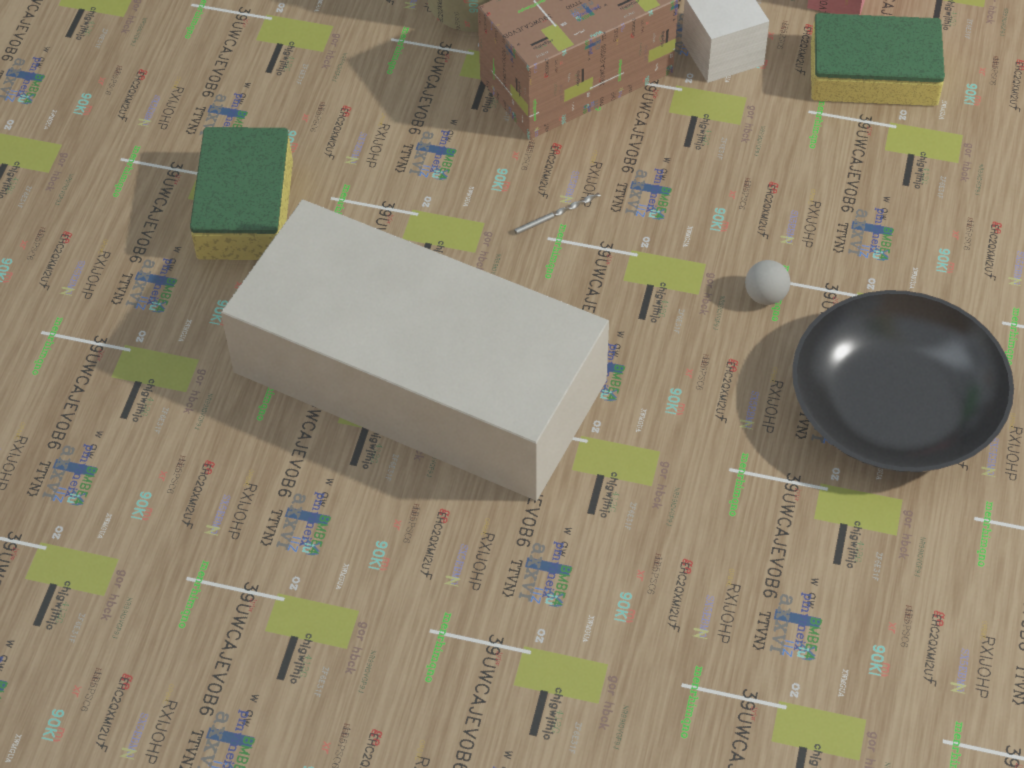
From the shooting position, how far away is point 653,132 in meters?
1.493

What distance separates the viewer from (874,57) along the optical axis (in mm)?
1489

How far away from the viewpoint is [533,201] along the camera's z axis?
1.459 meters

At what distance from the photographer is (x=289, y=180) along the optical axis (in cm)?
146.3

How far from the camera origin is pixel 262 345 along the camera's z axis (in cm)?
133.2

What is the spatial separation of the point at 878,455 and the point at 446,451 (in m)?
0.273

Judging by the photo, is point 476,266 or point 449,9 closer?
point 476,266

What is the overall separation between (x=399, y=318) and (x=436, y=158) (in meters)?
0.202

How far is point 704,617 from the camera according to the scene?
127.3 cm

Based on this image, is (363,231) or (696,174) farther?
(696,174)

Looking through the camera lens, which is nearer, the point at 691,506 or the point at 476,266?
the point at 691,506

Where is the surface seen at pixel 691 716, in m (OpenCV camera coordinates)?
(0.106, 0.196, 1.236)

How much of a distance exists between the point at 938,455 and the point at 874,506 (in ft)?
0.174

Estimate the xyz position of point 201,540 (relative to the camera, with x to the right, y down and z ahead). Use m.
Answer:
(-0.194, 0.098, 1.308)

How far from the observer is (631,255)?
1.431 m

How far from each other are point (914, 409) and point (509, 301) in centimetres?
27.1

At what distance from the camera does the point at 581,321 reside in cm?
131.6

